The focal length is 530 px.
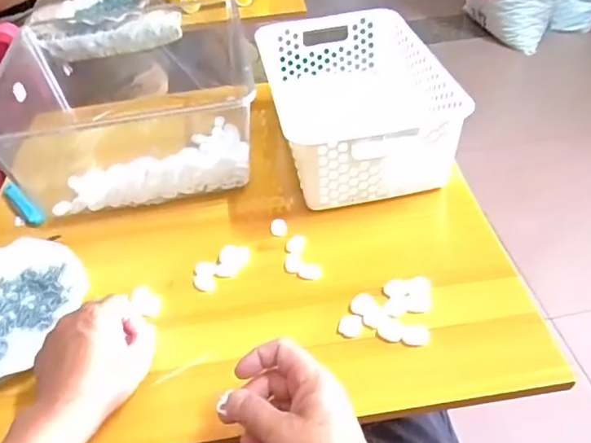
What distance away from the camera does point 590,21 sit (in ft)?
6.42

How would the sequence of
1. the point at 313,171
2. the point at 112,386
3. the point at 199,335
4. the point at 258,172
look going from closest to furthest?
the point at 112,386 < the point at 199,335 < the point at 313,171 < the point at 258,172

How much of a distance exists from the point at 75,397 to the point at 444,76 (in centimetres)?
50.5

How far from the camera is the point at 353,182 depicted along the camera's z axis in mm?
602

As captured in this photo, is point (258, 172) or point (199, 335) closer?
point (199, 335)

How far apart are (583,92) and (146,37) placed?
167.6cm

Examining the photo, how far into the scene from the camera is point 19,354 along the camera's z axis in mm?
520

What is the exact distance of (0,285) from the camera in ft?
1.94

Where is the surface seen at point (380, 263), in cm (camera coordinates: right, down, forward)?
(9.4, 4.6, 58.7)

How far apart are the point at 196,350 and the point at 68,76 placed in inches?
33.03

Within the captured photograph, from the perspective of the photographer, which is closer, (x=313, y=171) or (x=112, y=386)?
(x=112, y=386)

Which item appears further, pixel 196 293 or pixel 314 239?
pixel 314 239

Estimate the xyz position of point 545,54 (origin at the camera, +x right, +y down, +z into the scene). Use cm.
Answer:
(97.2, -65.0, 205.6)

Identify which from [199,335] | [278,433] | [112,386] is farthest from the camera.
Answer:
[199,335]

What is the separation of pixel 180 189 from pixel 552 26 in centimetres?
185.1

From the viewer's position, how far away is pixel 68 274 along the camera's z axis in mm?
574

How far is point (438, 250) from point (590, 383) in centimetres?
63.0

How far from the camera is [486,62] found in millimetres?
2143

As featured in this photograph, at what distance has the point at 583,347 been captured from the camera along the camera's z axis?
1025mm

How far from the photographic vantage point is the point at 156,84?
4.085ft

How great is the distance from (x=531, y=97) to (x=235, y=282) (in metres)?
1.93

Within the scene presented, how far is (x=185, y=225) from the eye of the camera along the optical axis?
0.64 meters

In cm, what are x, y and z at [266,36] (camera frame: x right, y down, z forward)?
(-4.2, -26.4, 76.3)
